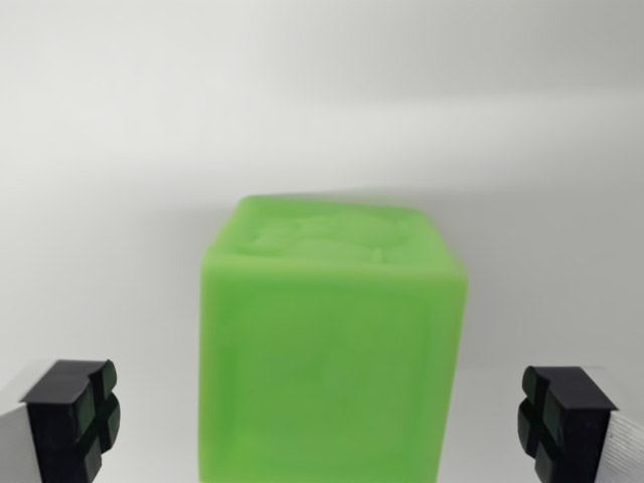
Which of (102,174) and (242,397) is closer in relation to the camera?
(242,397)

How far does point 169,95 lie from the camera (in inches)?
5.22

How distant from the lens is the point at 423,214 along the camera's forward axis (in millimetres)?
138

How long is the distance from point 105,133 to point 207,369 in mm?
75

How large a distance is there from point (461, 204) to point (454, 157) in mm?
13

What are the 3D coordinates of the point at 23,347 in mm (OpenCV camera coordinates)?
(-92, 31, 154)

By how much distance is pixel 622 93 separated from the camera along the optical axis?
133mm

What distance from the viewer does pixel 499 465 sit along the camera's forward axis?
168mm

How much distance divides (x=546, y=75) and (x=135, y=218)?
0.12m

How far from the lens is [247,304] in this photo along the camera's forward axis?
9.3 centimetres

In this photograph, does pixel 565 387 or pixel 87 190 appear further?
pixel 87 190

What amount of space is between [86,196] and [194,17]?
0.184 ft

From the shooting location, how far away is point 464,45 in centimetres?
12.9

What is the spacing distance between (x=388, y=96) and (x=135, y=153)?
0.226 ft

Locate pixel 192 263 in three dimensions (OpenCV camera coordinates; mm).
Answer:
(-39, 6, 146)

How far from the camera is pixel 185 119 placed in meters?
0.13

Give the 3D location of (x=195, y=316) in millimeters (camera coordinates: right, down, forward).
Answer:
(-40, 22, 152)

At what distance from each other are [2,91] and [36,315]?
0.208 feet

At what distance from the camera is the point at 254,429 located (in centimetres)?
10.2

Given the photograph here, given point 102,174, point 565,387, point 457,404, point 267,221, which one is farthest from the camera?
point 457,404

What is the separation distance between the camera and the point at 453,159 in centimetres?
13.8

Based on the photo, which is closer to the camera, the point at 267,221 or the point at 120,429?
the point at 267,221

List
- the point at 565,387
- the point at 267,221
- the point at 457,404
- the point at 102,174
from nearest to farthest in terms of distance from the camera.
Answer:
1. the point at 565,387
2. the point at 267,221
3. the point at 102,174
4. the point at 457,404
